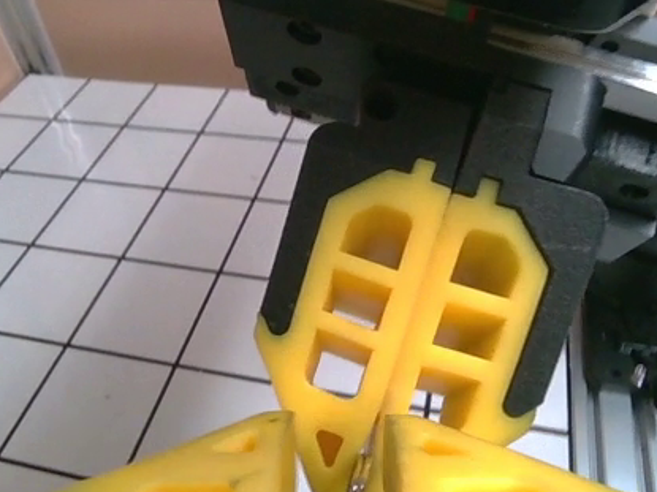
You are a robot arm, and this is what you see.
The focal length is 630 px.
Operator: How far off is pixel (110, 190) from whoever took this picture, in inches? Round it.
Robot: 26 in
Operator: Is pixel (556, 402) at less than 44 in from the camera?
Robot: yes
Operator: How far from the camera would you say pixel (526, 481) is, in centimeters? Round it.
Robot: 7 cm
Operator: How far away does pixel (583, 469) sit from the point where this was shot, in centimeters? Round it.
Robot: 42 cm
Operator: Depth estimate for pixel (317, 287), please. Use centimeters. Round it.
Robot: 11 cm
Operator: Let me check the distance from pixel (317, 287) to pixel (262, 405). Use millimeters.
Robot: 384 mm
